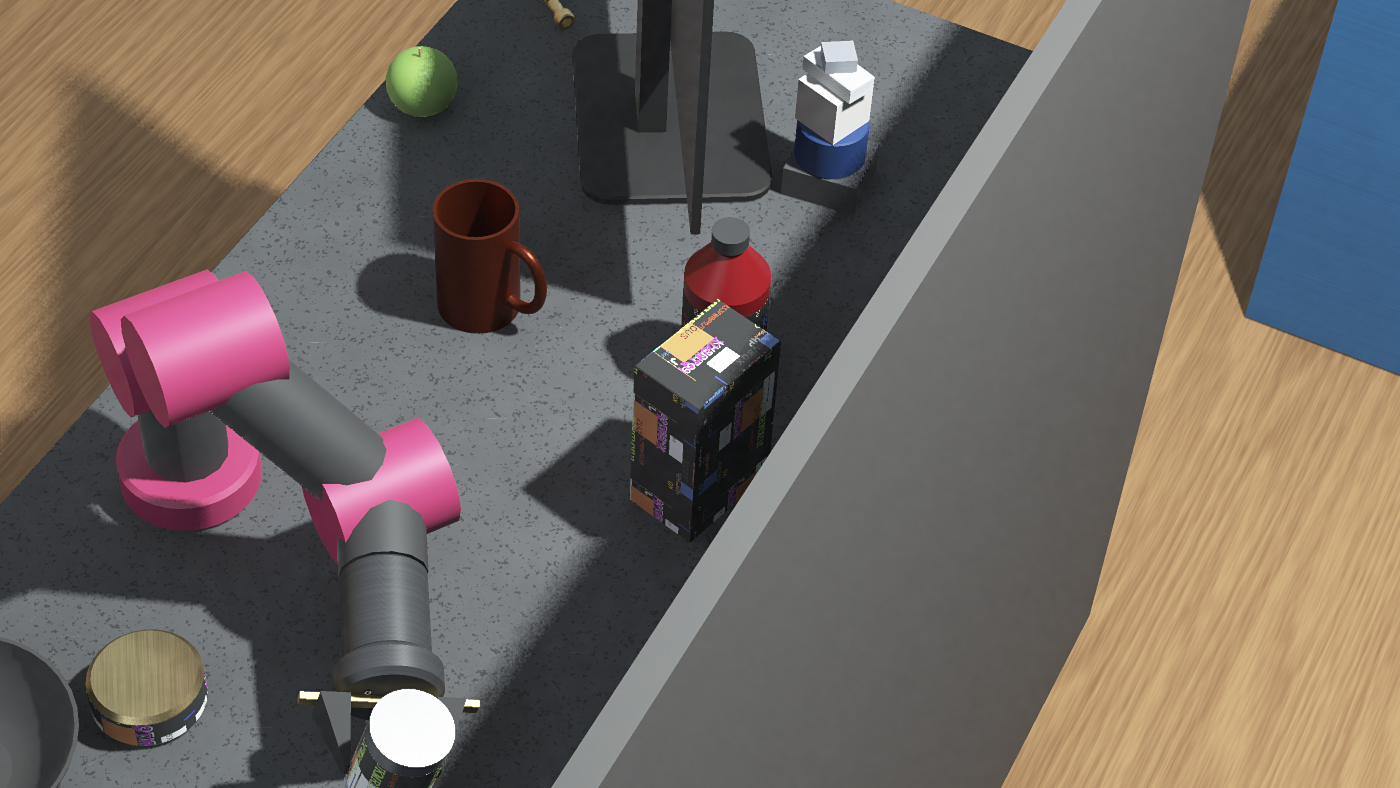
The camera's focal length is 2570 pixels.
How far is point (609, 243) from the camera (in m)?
2.231
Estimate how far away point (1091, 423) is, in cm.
237.0
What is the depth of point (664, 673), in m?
1.296
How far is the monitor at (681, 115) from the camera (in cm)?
234.8
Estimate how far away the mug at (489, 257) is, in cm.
215.9
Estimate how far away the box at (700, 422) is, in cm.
204.5
